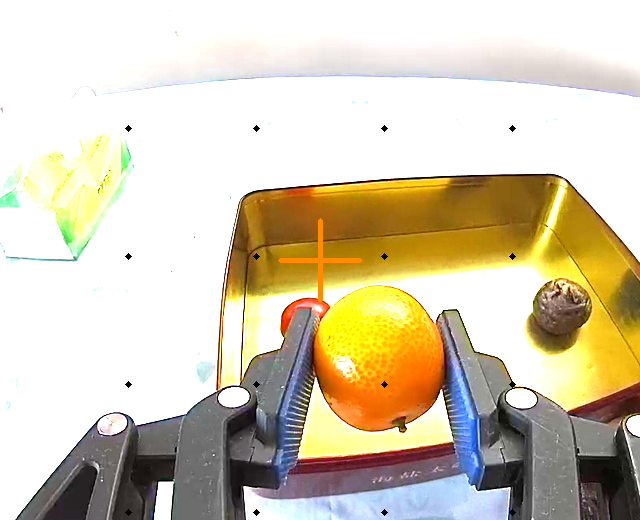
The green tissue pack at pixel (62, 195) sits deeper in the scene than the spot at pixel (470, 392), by 19.4 cm.
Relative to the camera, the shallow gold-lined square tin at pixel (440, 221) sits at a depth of 29.2 cm.
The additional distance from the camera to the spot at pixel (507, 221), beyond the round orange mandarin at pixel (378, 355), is 19.7 cm.
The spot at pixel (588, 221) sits 23.9 cm from the camera.
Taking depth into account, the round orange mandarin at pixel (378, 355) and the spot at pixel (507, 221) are 24.2 cm apart.
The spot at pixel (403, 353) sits 9.7 cm from the camera.
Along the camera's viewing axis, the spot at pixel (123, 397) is 21.0 cm out.
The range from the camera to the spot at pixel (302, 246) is 29.4 cm.
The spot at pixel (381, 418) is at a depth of 9.9 cm.
